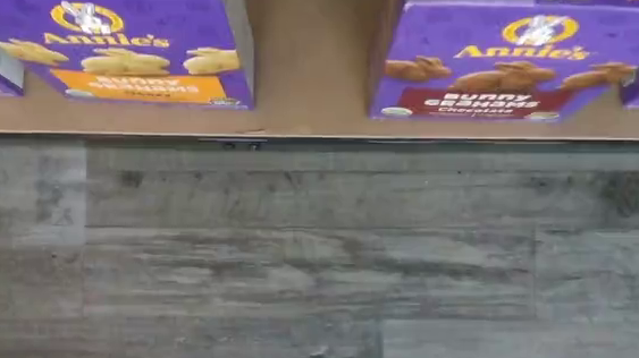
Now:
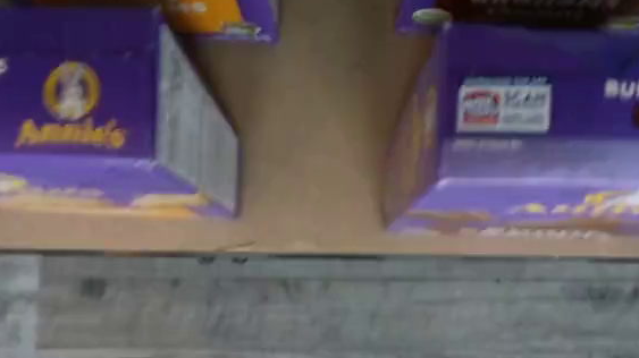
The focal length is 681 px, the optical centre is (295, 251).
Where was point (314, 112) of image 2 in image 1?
[314, 24]
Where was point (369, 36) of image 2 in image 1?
out of view
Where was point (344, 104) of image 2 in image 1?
[338, 18]
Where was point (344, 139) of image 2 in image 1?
[338, 46]
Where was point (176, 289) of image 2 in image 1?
[199, 181]
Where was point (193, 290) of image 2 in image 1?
[213, 181]
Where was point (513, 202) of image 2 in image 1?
[457, 39]
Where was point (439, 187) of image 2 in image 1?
[406, 11]
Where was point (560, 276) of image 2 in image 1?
[510, 168]
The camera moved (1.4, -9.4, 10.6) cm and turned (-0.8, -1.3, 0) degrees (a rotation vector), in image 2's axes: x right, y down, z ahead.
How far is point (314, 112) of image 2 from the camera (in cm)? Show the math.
In image 1: (314, 24)
Lens distortion: small
Corrected for the turn = (314, 24) rotated by (0.8, 1.3, 0) degrees = (330, 13)
Shift in y = 13 - 112 = -99 px
Pixels from centre = 13 - 251 = -238 px
Depth = (focal length * move down - pixels from centre * move ahead) / shift = (681 * (-9.4) - (-238) * 10.6) / (-99) = (-6401.4 - (-2522.8)) / (-99) = -3878.6 / (-99) = 39.2 cm
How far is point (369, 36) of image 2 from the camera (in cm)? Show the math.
In image 1: out of view, so can't triangulate
Depth by eye: about 39.9 cm
